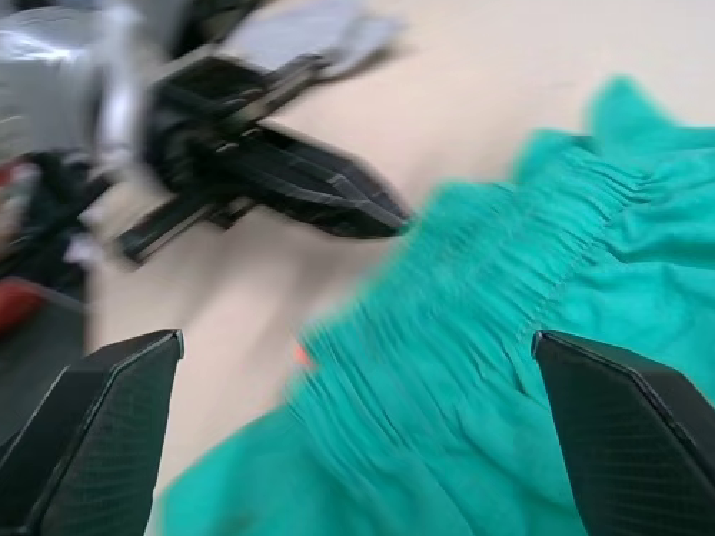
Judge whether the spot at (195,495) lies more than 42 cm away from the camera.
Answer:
no
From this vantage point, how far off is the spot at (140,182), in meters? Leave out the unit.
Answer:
0.221
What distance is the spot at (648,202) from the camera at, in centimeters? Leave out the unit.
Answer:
19.4
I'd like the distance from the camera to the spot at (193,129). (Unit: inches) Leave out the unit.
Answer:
8.0
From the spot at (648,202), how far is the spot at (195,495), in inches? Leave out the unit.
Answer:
7.0
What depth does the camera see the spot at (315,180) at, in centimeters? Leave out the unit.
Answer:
19.7
